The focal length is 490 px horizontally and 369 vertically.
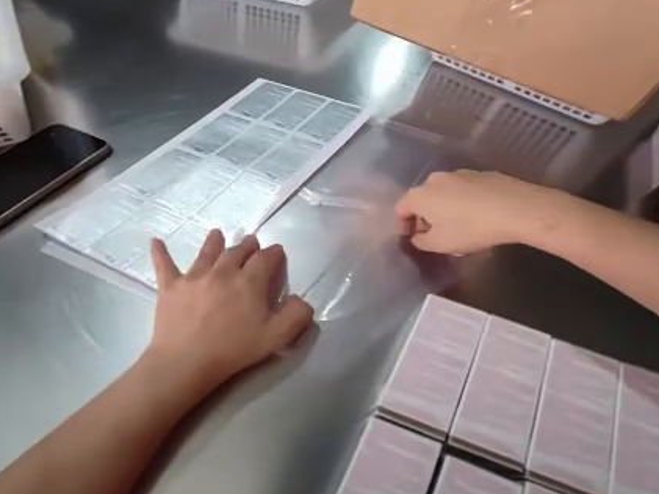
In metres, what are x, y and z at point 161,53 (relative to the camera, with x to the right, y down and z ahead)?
(-0.305, -0.462, 0.825)

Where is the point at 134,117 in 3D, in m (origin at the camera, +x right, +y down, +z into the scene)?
(-0.329, -0.287, 0.791)

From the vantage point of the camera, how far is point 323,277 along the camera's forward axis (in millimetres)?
412

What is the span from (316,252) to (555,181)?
34.4 cm

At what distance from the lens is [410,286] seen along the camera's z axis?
16.49 inches

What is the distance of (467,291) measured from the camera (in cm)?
52.1

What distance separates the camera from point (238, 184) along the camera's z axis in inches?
17.97

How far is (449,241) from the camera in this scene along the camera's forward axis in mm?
337

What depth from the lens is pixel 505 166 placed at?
601 millimetres

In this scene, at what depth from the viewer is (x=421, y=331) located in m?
0.338

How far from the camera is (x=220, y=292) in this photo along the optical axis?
0.331 meters

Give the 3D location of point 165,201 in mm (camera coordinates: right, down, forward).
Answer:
(-150, -56, 445)

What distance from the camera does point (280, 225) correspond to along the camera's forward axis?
43.4 centimetres
